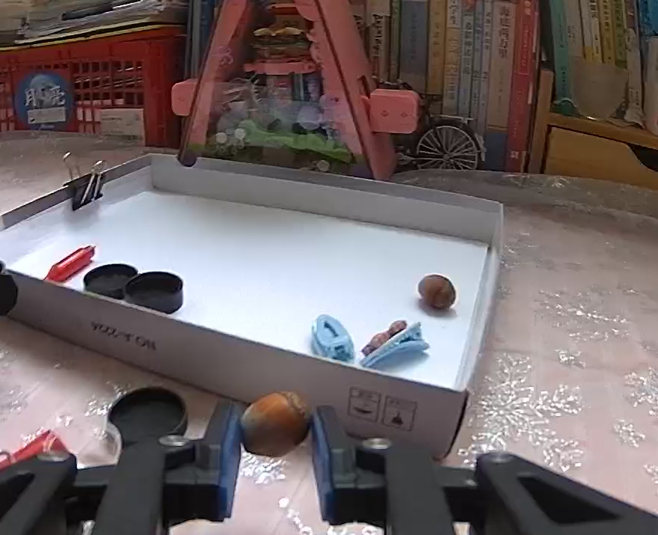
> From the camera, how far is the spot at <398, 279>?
Looks like 13.5 in.
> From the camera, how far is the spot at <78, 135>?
Looks like 23.3 in.
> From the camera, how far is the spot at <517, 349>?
Looks like 11.3 in.
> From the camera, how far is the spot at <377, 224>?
Looks like 16.5 in.
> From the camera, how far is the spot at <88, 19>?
Looks like 20.6 in.
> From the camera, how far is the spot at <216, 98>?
Looks like 18.2 in.
